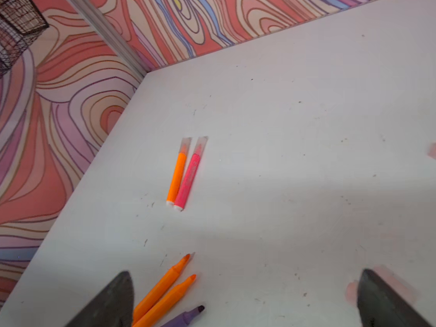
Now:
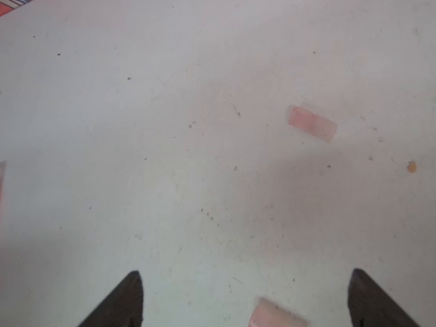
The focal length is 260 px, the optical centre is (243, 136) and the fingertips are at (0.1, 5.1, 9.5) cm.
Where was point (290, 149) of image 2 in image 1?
[425, 172]
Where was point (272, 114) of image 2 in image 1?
[413, 145]
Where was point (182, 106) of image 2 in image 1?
[337, 127]
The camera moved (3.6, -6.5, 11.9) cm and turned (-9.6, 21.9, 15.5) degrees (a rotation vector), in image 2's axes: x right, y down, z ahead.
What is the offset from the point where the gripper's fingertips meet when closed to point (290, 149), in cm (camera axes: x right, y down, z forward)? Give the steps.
Match in image 1: (425, 172)
Lens distortion: small
Corrected for the turn = (425, 172) rotated by (9.6, -21.9, -15.5) degrees = (302, 96)
Disparity in y = 96 − 149 = -53 px
Pixels from centre = 96 − 136 = -40 px
Depth = (focal length × move down − pixels from centre × move ahead) ÷ disparity = (260 × (-6.5) − (-40) × 11.9) ÷ (-53) = (-1690 − (-476)) ÷ (-53) = -1214 ÷ (-53) = 22.9 cm
Right of the camera = (x − centre x) × depth ÷ focal length = (290 − 243) × 22.9 ÷ 260 = 4.1 cm
Down from the camera = (y − centre y) × depth ÷ focal length = (149 − 136) × 22.9 ÷ 260 = 1.1 cm
Offset = (right, down, depth) − fingertips = (4.1, 1.1, 22.9) − (0.1, 5.1, 9.5) = (4.0, -4.0, 13.4) cm
Would closing now pinch that exact spot? no
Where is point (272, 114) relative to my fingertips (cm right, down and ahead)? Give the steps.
Match in image 1: (413, 145)
Lens distortion: small
Corrected for the turn = (413, 145) rotated by (9.6, -21.9, -15.5) degrees = (289, 75)
Disparity in y = 75 − 114 = -39 px
Pixels from centre = 75 − 136 = -61 px
Depth = (focal length × move down − pixels from centre × move ahead) ÷ disparity = (260 × (-6.5) − (-61) × 11.9) ÷ (-39) = (-1690 − (-725.9)) ÷ (-39) = -964.1 ÷ (-39) = 24.7 cm
Right of the camera ≈ 2.7 cm
Down from the camera ≈ -1.9 cm
Offset = (right, down, depth) − fingertips = (2.7, -1.9, 24.7) − (0.1, 5.1, 9.5) = (2.6, -7.0, 15.2) cm
Would closing now pinch that exact spot? no
